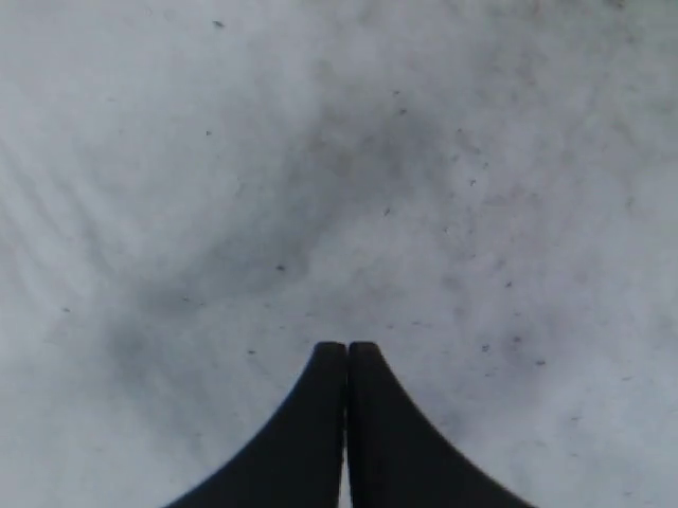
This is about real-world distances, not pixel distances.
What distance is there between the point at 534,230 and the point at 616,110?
0.160ft

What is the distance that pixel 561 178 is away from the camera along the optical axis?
6.95 inches

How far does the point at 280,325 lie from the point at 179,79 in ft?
0.280

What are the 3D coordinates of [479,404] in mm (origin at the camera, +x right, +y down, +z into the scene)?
(46, 58, 174)

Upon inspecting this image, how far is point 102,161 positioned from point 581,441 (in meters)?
0.181

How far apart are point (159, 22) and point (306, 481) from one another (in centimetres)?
15.0

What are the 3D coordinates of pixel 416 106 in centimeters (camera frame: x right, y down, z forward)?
(2.5, -4.1, 17.3)

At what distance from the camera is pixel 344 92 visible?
0.171m

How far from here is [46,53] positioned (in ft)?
0.542

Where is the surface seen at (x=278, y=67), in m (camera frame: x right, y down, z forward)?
(-0.020, -0.053, 0.170)

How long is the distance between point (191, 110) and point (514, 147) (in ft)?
0.350

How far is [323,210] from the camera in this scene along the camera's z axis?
0.172m

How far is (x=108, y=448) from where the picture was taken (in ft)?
0.543

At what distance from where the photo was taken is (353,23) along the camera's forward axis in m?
0.171

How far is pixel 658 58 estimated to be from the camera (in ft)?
0.583

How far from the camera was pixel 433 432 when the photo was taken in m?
0.080

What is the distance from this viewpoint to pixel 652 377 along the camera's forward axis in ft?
0.585

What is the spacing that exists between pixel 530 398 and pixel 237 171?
122 millimetres
